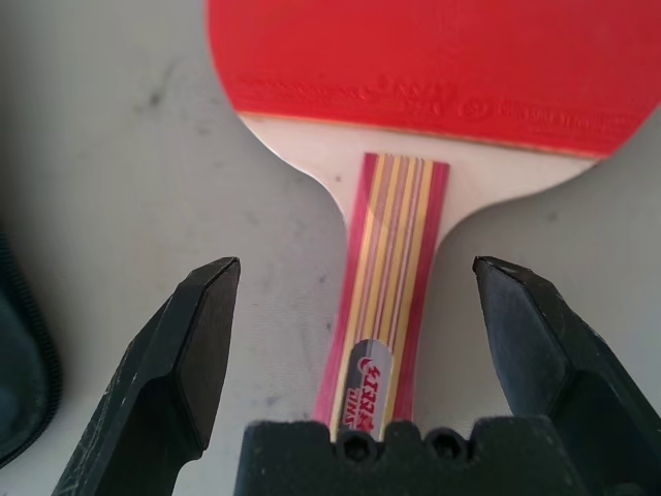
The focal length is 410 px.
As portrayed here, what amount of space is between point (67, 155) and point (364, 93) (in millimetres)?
113

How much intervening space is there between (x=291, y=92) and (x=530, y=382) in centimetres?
9.6

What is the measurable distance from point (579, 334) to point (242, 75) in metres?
0.107

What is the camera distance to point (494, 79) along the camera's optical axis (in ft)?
0.360

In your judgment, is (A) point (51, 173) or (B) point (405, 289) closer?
(B) point (405, 289)

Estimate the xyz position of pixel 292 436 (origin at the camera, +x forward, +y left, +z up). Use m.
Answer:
(0.060, 0.005, -0.028)

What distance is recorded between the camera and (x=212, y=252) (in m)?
0.140

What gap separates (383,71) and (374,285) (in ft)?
0.195

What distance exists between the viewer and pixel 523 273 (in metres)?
0.100

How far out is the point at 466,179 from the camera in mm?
114

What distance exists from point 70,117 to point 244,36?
0.266ft

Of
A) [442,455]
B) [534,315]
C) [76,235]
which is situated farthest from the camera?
[76,235]

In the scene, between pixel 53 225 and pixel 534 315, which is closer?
pixel 534 315

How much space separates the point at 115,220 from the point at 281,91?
0.257ft

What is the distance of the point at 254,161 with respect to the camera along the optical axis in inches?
5.45

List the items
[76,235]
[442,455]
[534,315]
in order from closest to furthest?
1. [442,455]
2. [534,315]
3. [76,235]

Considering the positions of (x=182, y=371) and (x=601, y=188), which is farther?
(x=601, y=188)

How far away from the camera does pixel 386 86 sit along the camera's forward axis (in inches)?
4.46

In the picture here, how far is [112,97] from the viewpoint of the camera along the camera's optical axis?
0.494 ft

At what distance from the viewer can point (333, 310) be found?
13.1 centimetres

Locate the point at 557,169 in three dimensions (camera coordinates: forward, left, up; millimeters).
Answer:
(111, -64, 21)

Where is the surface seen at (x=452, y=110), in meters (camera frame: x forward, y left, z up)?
(0.112, -0.035, 0.038)

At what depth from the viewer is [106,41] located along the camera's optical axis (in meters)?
0.152
